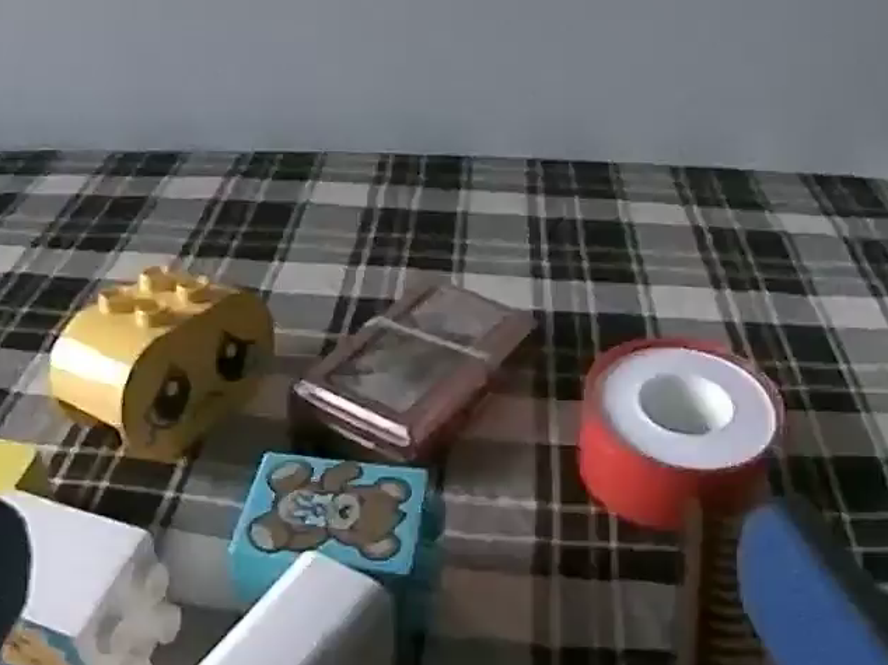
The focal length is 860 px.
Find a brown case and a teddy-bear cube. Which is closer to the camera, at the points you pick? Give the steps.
Brown case: pixel (415, 382), depth ≈ 24.1 cm
Teddy-bear cube: pixel (329, 520), depth ≈ 17.7 cm
Comparison: 17.7 < 24.1
Answer: teddy-bear cube
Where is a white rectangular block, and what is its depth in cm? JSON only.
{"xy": [293, 654], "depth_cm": 14.0}
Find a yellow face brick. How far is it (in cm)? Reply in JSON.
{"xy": [163, 368], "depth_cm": 22.2}
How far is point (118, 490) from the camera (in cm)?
22.4
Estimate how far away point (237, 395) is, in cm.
25.2
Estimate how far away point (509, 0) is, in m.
0.378
